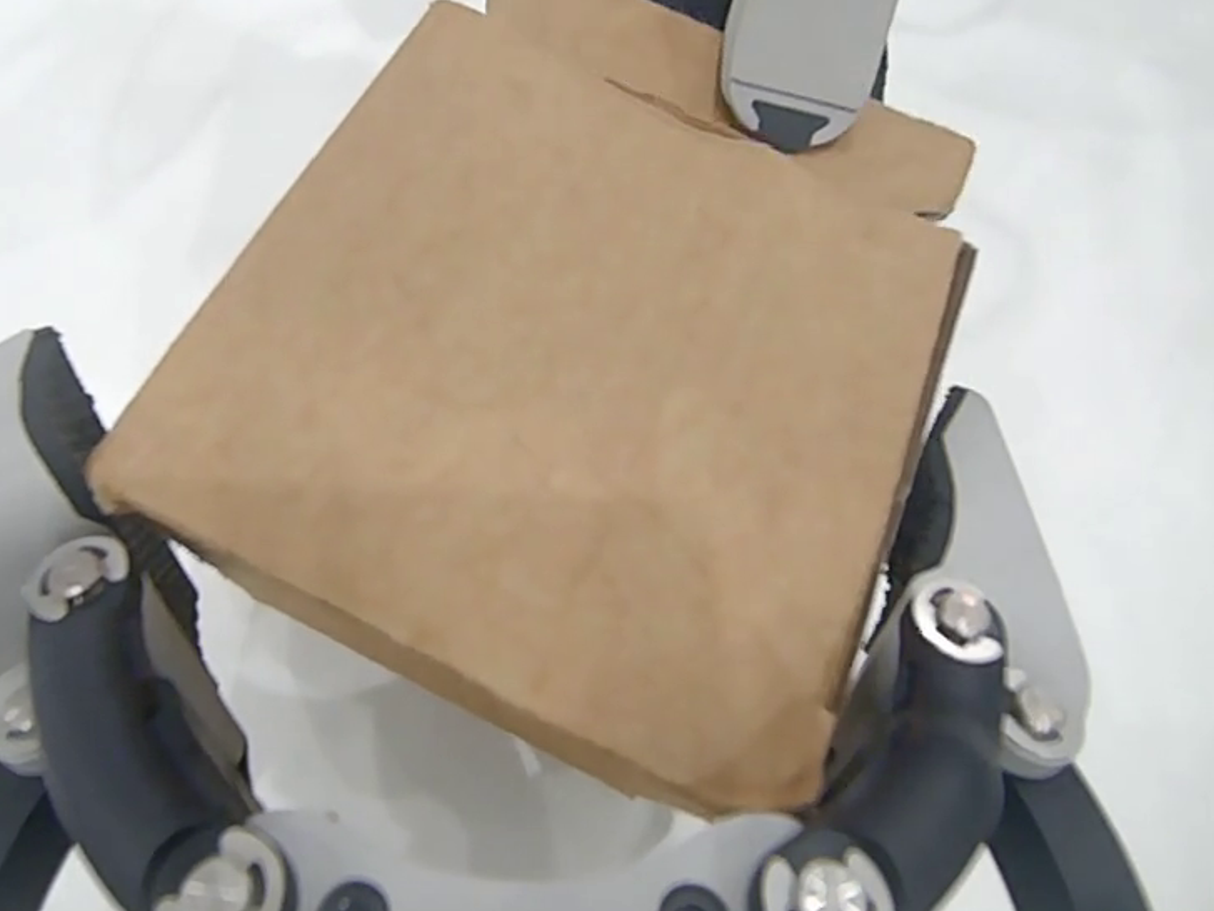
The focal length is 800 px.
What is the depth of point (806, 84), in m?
0.11
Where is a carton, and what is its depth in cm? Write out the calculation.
Pixel: (529, 399)
Edges: (260, 227), (895, 510)
Apparent size = √((895 - 260)² + (510 - 227)²) = 695 px
Physical size ≈ 8.0 cm
Distance from the camera = focal length · physical size / apparent size = 800 · 8.0 / 695 = 9.2 cm
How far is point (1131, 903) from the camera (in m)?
0.07
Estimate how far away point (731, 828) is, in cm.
6.2
